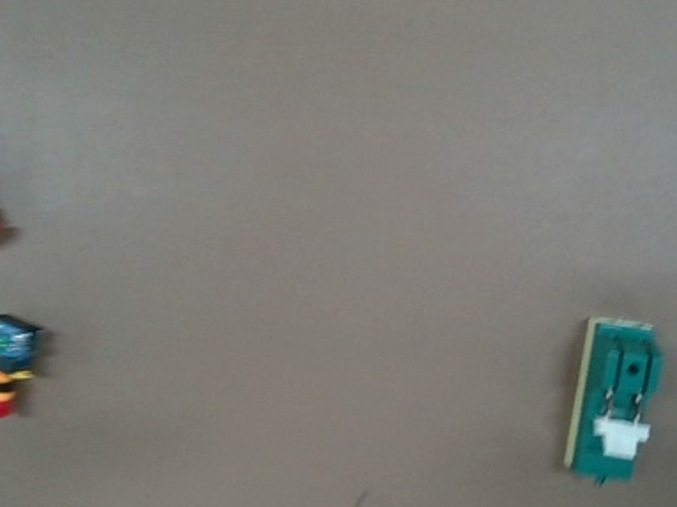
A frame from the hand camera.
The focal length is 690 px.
distance the spot at (94, 110) and the spot at (384, 269)
I need it in centimetres. No need to be exact. Use a full sentence.
distance from the spot at (94, 110) to the spot at (384, 269) is roughly 26 centimetres

I want to know how far the spot at (499, 384) is from the camera. I need it in centimetres. No need to be exact. Use a full sentence.
From the lens, the spot at (499, 384) is about 55 centimetres away.

Let me know the depth of the spot at (495, 62). I need it in centimetres. No need to be exact. Use a full sentence.
Relative to the camera, the spot at (495, 62) sits at a depth of 54 centimetres.

What depth does the camera see the spot at (428, 317) at in centimetres? No need to be exact. Use a full sentence.
The estimated depth of the spot at (428, 317) from the camera is 54 centimetres.

